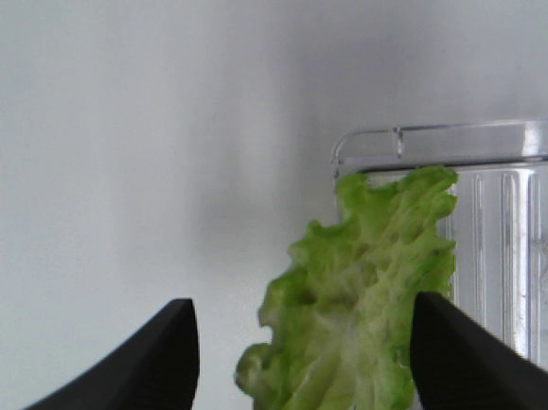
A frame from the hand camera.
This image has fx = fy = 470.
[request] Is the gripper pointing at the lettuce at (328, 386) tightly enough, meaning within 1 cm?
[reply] Nope
